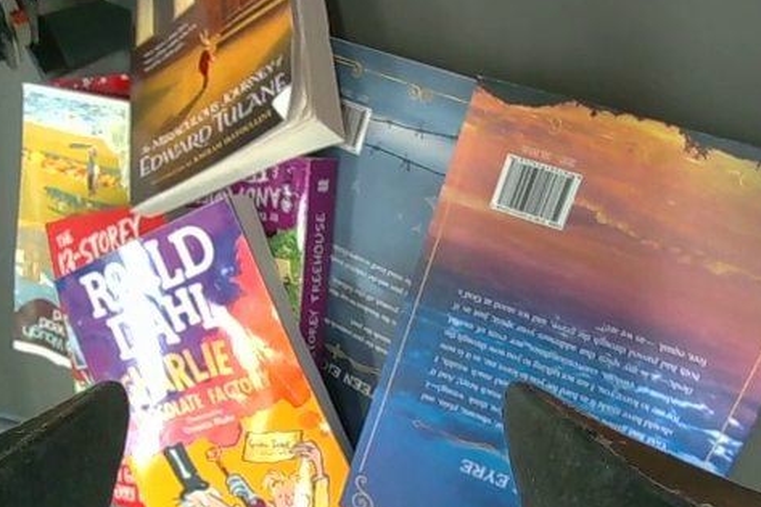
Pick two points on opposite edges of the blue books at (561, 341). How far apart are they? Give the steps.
Real size ≈ 14.2 cm
Edge pixels: (417, 294), (759, 406)
Apparent size = √((759 - 417)² + (406 - 294)²) = 360 px
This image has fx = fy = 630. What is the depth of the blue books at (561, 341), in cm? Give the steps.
Depth = focal length × real size / apparent size = 630 × 14.2 / 360 = 24.9 cm
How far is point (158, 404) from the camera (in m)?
0.349
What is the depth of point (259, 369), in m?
0.319
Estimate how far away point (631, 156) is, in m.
0.241
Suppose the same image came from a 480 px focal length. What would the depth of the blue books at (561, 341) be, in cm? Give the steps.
Depth = focal length × real size / apparent size = 480 × 14.2 / 360 = 18.9 cm
